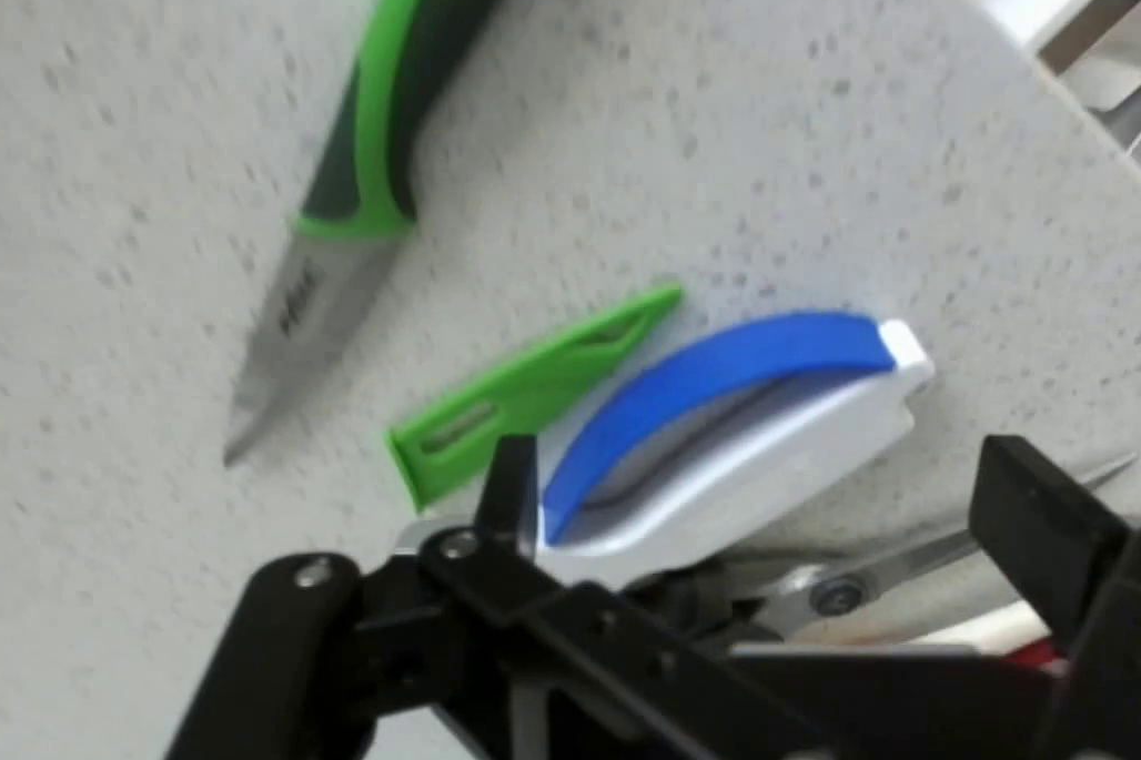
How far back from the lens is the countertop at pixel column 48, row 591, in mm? 262 mm
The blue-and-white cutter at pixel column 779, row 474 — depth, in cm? 22.7 cm
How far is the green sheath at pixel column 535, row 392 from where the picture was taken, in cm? 22.4 cm
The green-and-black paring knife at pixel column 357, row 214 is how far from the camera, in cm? 18.2 cm
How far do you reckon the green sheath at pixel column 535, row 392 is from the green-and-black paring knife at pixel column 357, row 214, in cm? 6.9 cm
